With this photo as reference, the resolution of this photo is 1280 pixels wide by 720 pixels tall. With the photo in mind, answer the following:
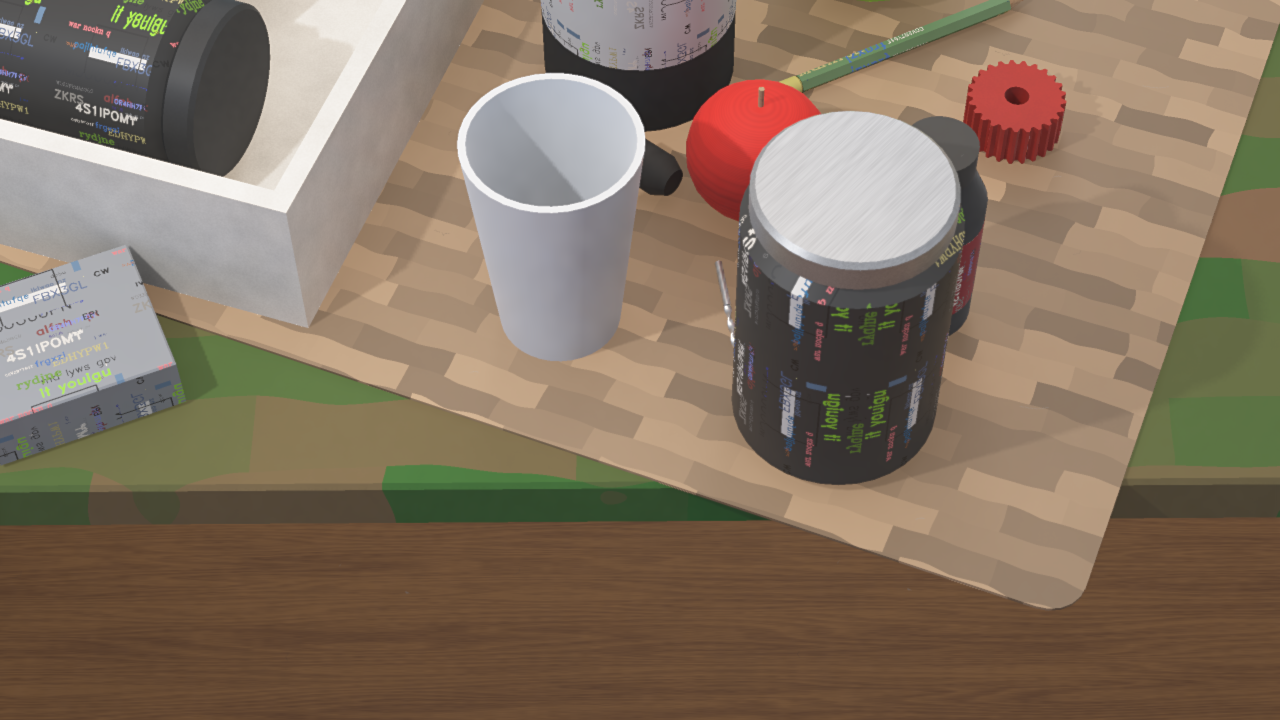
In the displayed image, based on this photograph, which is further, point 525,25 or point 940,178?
point 525,25

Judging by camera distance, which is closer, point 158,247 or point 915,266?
point 915,266

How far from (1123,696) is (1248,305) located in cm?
71.8

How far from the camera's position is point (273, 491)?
957mm

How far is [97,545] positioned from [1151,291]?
983mm

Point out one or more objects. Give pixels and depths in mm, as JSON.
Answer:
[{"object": "cup", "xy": [557, 247], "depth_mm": 918}, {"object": "jar", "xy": [138, 75], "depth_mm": 984}]

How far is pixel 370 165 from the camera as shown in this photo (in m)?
1.025

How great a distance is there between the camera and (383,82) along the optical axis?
1013mm

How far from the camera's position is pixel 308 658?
5.559 feet

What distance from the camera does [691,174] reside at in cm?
101.7

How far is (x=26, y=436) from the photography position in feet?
3.124

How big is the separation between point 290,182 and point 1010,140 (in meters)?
0.320

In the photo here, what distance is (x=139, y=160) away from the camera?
0.959 meters

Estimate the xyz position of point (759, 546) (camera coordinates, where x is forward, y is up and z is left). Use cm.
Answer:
(174.9, -13.8, -8.9)

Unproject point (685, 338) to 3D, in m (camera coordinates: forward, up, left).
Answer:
(0.997, 0.009, -0.019)

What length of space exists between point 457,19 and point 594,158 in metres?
0.159

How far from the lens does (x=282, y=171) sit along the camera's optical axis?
41.40 inches

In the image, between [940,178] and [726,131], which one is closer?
[940,178]
